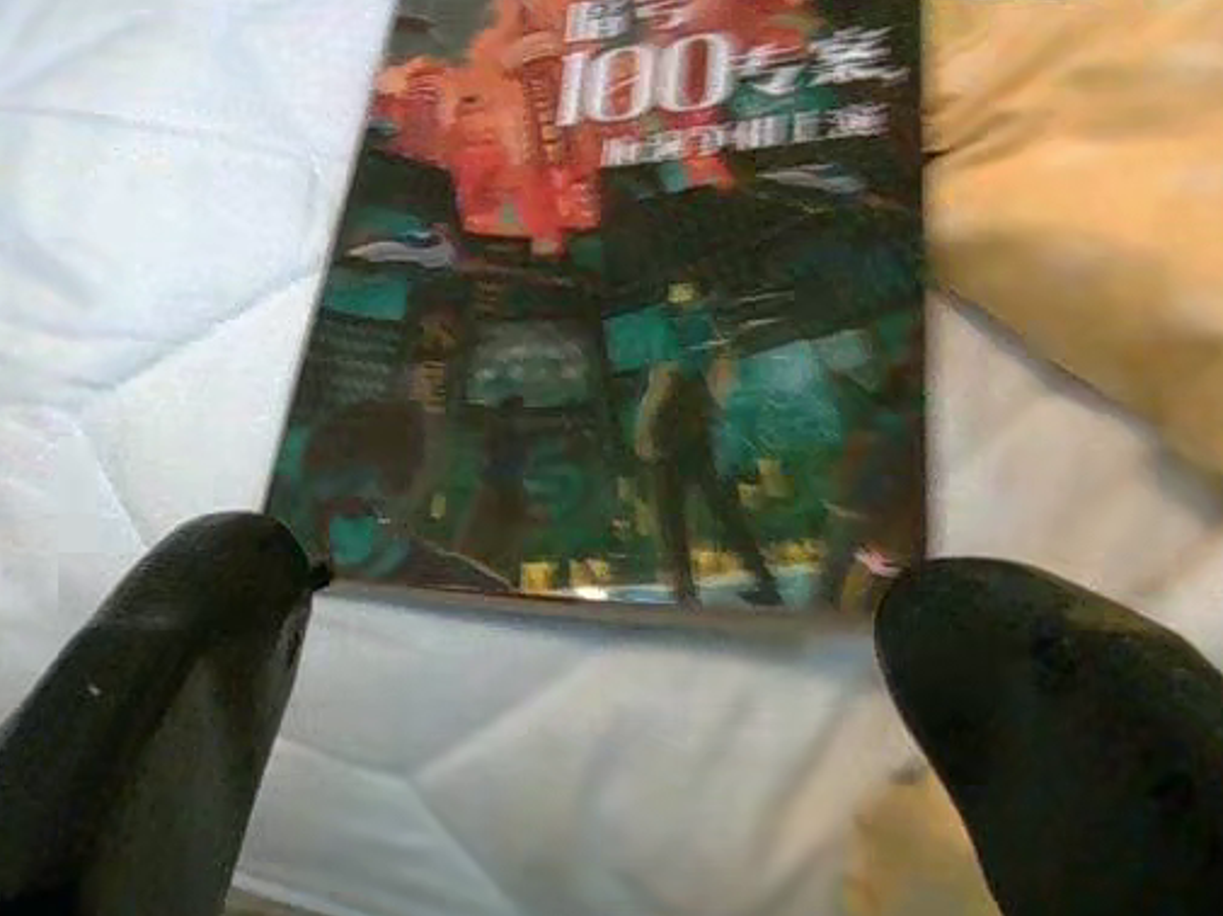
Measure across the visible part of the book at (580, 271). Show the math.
Real size ~ 13.8 cm
Edge pixels: (325, 271), (921, 271)
Size in pixels = 921 - 325 = 596 px
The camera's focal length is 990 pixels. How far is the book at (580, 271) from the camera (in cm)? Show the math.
Distance = focal length * real size / size in pixels = 990 * 13.8 / 596 = 22.9 cm
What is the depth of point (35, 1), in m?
0.304
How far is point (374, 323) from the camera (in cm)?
23.7
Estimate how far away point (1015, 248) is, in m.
0.207
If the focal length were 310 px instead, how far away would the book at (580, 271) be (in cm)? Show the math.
Distance = focal length * real size / size in pixels = 310 * 13.8 / 596 = 7.2 cm
